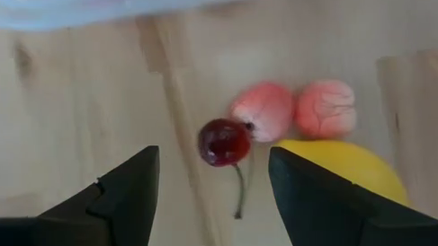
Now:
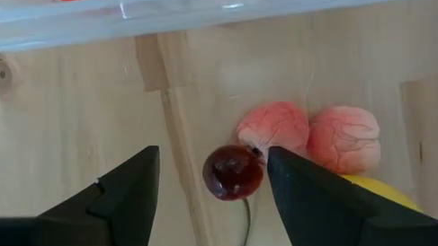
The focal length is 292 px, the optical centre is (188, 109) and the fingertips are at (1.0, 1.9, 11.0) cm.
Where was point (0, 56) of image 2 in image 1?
[22, 47]
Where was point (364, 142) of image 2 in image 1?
[342, 108]
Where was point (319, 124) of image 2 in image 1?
[303, 96]
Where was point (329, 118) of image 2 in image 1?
[311, 90]
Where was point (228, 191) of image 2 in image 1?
[220, 157]
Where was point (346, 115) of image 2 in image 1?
[326, 86]
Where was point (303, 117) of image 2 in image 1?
[289, 92]
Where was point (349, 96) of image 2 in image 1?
[329, 71]
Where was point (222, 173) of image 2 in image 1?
[214, 141]
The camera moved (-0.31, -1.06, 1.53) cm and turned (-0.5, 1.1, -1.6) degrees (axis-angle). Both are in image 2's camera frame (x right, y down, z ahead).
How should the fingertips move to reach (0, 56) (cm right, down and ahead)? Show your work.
Match in image 1: (22, 47)
Lens distortion: small
Without the rotation = (22, 47) rotated by (0.5, -1.1, 1.6) degrees = (16, 39)
Shift in y = 39 - 56 = -17 px
Pixels from centre = 39 - 109 = -70 px
Depth = (focal length * move down - pixels from centre * move ahead) / shift = (292 * (-1.06) - (-70) * 1.53) / (-17) = (-309.52 - (-107.1)) / (-17) = -202.42 / (-17) = 11.9 cm
Right of the camera = (x - centre x) * depth / focal length = (0 - 188) * 11.9 / 292 = -7.7 cm
Down from the camera = (y - centre y) * depth / focal length = (56 - 109) * 11.9 / 292 = -2.2 cm
From the fingertips = (right, down, depth) - fingertips = (-7.7, -2.2, 11.9) - (1.0, 1.9, 11.0) = (-8.7, -4.1, 0.9) cm
If I closed now, would that point be between the fingertips? no
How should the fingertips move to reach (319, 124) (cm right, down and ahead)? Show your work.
Match in image 1: (303, 96)
Lens distortion: small
Without the rotation = (303, 96) rotated by (0.5, -1.1, 1.6) degrees = (297, 97)
Shift in y = 97 - 124 = -27 px
Pixels from centre = 97 - 109 = -12 px
Depth = (focal length * move down - pixels from centre * move ahead) / shift = (292 * (-1.06) - (-12) * 1.53) / (-27) = (-309.52 - (-18.36)) / (-27) = -291.16 / (-27) = 10.8 cm
Right of the camera = (x - centre x) * depth / focal length = (319 - 188) * 10.8 / 292 = 4.8 cm
Down from the camera = (y - centre y) * depth / focal length = (124 - 109) * 10.8 / 292 = 0.6 cm
From the fingertips = (right, down, depth) - fingertips = (4.8, 0.6, 10.8) - (1.0, 1.9, 11.0) = (3.8, -1.3, -0.2) cm
If I closed now, would that point be between the fingertips? maybe
